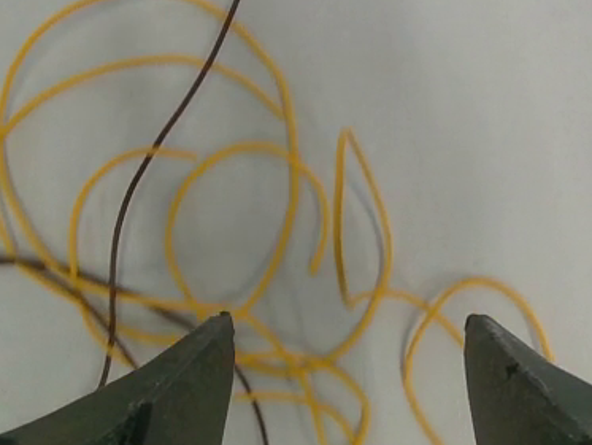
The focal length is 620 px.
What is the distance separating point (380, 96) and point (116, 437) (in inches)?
6.11

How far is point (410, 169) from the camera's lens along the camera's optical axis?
8.19 inches

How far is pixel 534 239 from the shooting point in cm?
20.5

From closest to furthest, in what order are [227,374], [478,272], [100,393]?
1. [100,393]
2. [227,374]
3. [478,272]

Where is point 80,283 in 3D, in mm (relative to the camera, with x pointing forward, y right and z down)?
(213, -71, 21)

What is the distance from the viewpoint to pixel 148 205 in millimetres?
213

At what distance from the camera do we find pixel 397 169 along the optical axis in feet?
0.683

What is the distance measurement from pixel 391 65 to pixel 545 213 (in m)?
0.072

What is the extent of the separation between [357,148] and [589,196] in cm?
8.1

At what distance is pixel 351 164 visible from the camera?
0.209 m

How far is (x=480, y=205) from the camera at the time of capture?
0.677 feet

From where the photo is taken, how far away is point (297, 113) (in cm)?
21.1

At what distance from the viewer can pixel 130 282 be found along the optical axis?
0.212 m

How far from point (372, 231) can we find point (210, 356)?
9.8cm

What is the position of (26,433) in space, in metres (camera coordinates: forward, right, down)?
(0.084, -0.036, 0.028)

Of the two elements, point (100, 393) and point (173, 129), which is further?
point (173, 129)

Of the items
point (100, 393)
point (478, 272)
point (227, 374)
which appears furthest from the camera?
point (478, 272)

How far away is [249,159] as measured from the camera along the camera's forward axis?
0.211 meters

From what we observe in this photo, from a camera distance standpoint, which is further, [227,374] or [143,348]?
[143,348]

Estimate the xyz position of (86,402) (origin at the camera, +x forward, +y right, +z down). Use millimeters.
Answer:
(96, -32, 28)

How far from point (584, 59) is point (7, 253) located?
205 mm

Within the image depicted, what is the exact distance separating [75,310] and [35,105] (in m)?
0.069

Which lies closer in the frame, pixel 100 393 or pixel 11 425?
pixel 100 393
